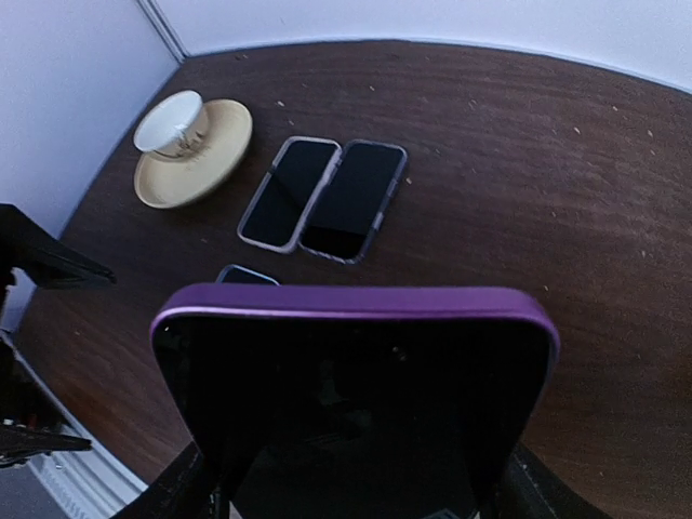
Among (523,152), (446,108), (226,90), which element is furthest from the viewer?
(226,90)

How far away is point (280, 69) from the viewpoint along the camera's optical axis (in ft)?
1.844

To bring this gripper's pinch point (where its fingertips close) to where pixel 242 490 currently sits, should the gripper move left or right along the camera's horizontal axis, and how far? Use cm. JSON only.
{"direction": "left", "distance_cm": 2.9}

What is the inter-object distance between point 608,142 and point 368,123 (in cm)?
30.7

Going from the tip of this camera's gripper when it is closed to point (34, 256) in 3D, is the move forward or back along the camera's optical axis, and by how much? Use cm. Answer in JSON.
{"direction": "forward", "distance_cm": 5.5}

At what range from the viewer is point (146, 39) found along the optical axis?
641 mm

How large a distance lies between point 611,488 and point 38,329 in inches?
30.32

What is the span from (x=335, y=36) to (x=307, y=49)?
0.058 m

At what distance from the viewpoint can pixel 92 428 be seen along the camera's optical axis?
1.120 feet

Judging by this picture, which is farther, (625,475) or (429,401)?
(625,475)

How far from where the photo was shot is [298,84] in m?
0.525

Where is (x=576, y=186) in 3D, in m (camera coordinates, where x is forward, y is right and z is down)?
(0.341, 0.244, -0.076)

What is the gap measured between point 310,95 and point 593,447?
547 mm

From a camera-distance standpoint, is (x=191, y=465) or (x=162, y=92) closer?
(x=191, y=465)

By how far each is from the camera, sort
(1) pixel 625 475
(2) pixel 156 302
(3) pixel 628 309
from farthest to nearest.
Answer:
(2) pixel 156 302 > (3) pixel 628 309 > (1) pixel 625 475

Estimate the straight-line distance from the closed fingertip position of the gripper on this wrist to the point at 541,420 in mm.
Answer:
240

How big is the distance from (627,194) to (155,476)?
0.595 m

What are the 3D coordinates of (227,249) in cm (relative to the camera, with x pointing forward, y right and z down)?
(40.9, -14.3, -0.9)

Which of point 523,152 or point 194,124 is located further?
point 194,124

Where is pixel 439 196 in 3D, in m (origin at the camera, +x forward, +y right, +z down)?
(0.374, 0.092, -0.064)

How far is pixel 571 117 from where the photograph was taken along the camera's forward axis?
384 millimetres

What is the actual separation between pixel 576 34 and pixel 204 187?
22.90 inches

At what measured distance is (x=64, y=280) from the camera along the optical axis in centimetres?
17.6

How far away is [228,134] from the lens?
1.627ft

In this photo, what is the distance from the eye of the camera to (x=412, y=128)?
1.401 ft

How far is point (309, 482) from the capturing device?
75 millimetres

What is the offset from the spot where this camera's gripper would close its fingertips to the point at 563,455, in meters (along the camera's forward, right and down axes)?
(0.144, 0.173, 0.109)
